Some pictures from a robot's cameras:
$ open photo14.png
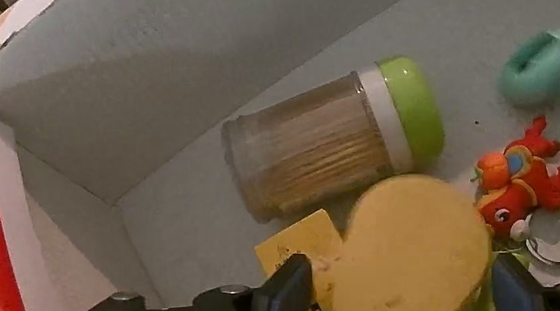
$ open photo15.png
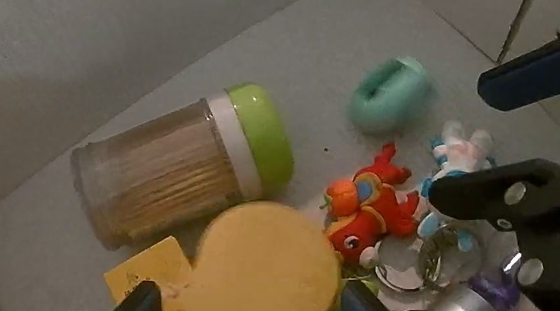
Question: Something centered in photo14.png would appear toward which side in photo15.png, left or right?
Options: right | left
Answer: left

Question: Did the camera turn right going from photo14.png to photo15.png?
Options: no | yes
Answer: yes

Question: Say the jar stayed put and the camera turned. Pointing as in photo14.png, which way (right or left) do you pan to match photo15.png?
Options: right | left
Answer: right

